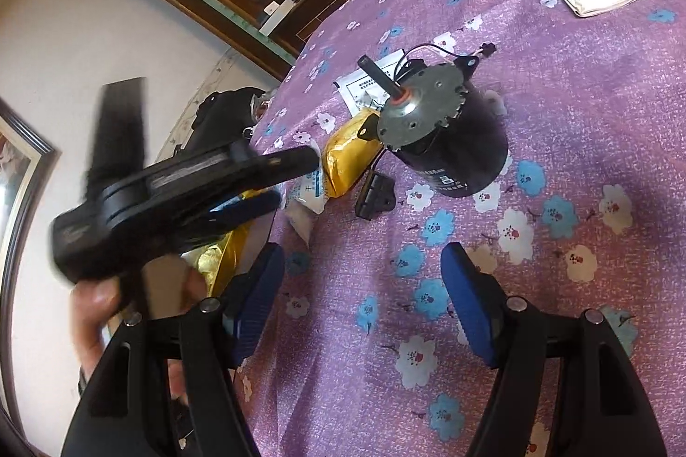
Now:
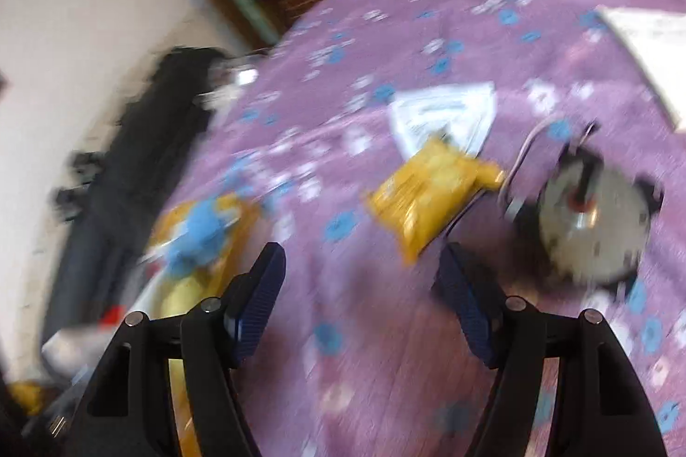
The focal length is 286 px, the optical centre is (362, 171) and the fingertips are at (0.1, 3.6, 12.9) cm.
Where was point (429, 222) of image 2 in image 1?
[346, 162]
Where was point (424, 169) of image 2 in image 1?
[346, 127]
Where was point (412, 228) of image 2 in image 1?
[332, 169]
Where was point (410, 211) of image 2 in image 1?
[331, 156]
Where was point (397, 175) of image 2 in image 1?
[333, 136]
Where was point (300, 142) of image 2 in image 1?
[289, 136]
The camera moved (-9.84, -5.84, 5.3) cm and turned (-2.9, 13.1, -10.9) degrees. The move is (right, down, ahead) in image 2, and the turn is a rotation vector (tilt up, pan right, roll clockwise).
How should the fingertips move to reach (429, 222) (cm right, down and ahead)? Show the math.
Same point in image 1: (346, 162)
Lens distortion: small
Without the rotation = (346, 162) rotated by (2.9, -13.1, 10.9) degrees = (282, 137)
Shift in x = 282 - 429 = -147 px
Pixels from centre = 282 - 362 = -80 px
Depth = (focal length * move right - pixels from centre * move ahead) / shift = (286 * (-9.84) - (-80) * 5.3) / (-147) = (-2814.24 - (-424)) / (-147) = -2390.24 / (-147) = 16.3 cm
Right of the camera = (x - centre x) * depth / focal length = (429 - 362) * 16.3 / 286 = 3.8 cm
Down from the camera = (y - centre y) * depth / focal length = (222 - 171) * 16.3 / 286 = 2.9 cm
Offset = (right, down, depth) - fingertips = (3.8, 2.9, 16.3) - (0.1, 3.6, 12.9) = (3.7, -0.7, 3.4) cm
Would closing now pinch that exact spot? no
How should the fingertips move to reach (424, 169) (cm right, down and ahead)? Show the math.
Same point in image 1: (346, 127)
Lens distortion: small
Without the rotation = (346, 127) rotated by (2.9, -13.1, 10.9) degrees = (289, 101)
Shift in x = 289 - 424 = -135 px
Pixels from centre = 289 - 362 = -73 px
Depth = (focal length * move right - pixels from centre * move ahead) / shift = (286 * (-9.84) - (-73) * 5.3) / (-135) = (-2814.24 - (-386.9)) / (-135) = -2427.34 / (-135) = 18.0 cm
Right of the camera = (x - centre x) * depth / focal length = (424 - 362) * 18.0 / 286 = 3.9 cm
Down from the camera = (y - centre y) * depth / focal length = (169 - 171) * 18.0 / 286 = -0.1 cm
Offset = (right, down, depth) - fingertips = (3.9, -0.1, 18.0) - (0.1, 3.6, 12.9) = (3.8, -3.7, 5.1) cm
Would closing now pinch that exact spot? no
